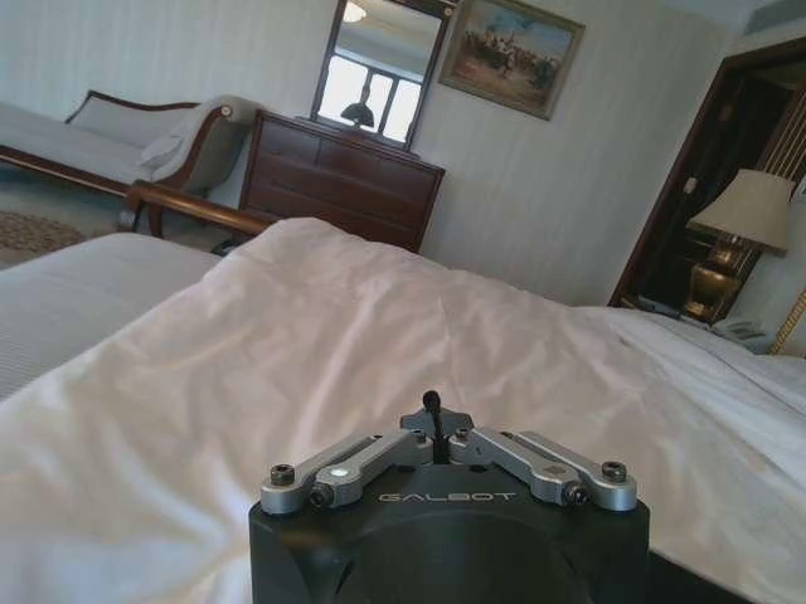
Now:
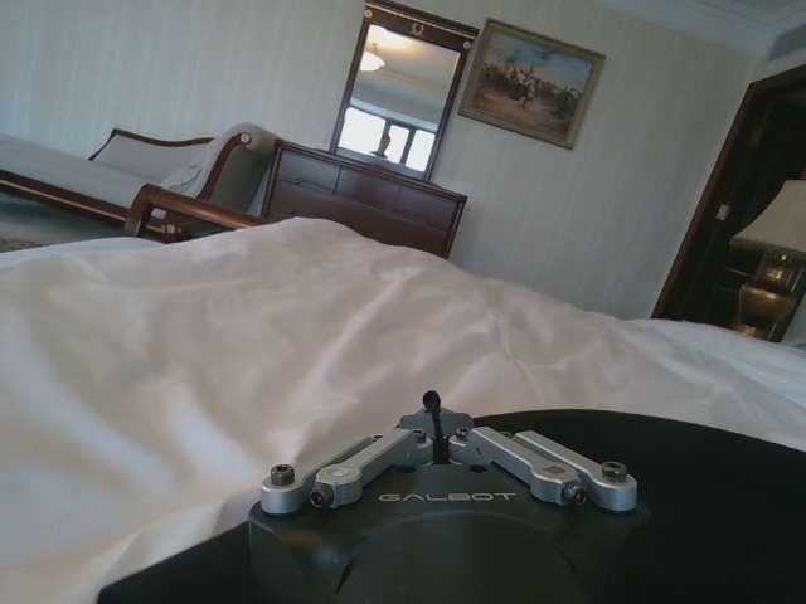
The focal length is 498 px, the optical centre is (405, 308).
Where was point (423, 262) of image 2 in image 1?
[396, 264]
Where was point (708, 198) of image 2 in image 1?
[677, 170]
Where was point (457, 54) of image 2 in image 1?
[439, 21]
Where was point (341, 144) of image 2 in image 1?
[322, 111]
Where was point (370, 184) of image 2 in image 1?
[350, 155]
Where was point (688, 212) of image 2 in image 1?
[657, 184]
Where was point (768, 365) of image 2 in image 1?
[686, 363]
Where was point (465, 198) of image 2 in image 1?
[443, 170]
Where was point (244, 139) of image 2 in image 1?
[225, 111]
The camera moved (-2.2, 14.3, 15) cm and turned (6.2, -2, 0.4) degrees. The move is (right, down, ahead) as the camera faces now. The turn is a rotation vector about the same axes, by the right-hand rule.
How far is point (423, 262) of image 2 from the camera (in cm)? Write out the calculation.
Same point in image 1: (396, 264)
Lens distortion: small
Without the rotation = (396, 264) rotated by (-6.2, 2, -0.4) degrees = (413, 318)
Disparity in y = 318 - 262 = 56 px
Pixels from centre = 318 - 308 = 10 px
Depth = (focal length · move down - pixels from centre · move ahead) / disparity = (498 · 14.3 - 10 · 15) / 56 = (7121.4 - 150) / 56 = 6971.4 / 56 = 124.5 cm
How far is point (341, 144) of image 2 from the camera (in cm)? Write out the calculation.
Same point in image 1: (322, 111)
Lens distortion: small
Without the rotation = (322, 111) rotated by (-6.2, 2, -0.4) degrees = (341, 172)
Disparity in y = 172 - 144 = 28 px
Pixels from centre = 172 - 308 = -136 px
Depth = (focal length · move down - pixels from centre · move ahead) / disparity = (498 · 14.3 - (-136) · 15) / 28 = (7121.4 - (-2040)) / 28 = 9161.4 / 28 = 327.2 cm
